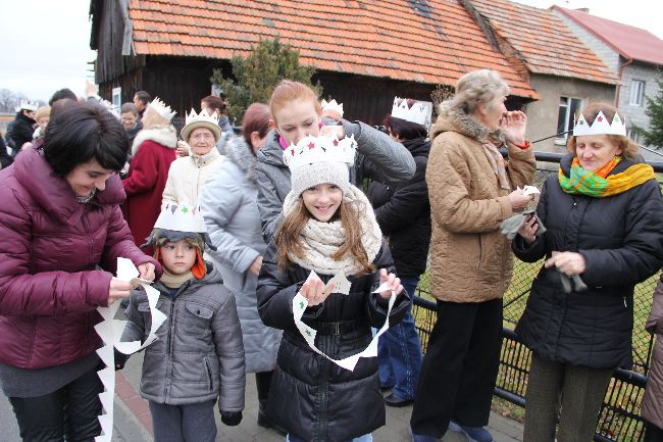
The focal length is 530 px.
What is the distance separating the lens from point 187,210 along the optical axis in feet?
8.61

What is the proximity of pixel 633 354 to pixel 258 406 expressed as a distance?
7.99ft

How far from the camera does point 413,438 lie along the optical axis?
329cm

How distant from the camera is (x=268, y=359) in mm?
3107

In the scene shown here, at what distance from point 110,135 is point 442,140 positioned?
5.47 feet

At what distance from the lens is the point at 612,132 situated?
8.23ft

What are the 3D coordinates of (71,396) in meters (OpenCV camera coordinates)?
(-1.22, 0.83, 2.50)

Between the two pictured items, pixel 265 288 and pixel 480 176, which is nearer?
pixel 265 288

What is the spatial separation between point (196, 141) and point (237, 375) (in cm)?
254

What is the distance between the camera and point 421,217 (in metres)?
3.62

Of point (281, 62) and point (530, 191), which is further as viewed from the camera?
point (281, 62)

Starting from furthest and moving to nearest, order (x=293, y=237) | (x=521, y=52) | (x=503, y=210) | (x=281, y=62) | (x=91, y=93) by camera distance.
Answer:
(x=521, y=52) > (x=281, y=62) > (x=91, y=93) > (x=503, y=210) > (x=293, y=237)

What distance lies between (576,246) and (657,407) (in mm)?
846

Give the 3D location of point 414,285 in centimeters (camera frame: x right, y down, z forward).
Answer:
(58, 45, 371)

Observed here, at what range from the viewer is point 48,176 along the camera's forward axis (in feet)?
7.00

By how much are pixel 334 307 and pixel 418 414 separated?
4.10 ft

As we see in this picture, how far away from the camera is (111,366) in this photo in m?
2.46

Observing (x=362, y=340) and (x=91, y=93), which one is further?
(x=91, y=93)

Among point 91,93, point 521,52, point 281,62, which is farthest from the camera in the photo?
point 521,52

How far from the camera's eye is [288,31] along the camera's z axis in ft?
43.4

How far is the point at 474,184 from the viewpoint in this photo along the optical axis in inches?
114

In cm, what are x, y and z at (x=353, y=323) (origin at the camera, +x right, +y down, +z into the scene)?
(10, 46, 240)

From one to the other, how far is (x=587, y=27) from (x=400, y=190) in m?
31.9
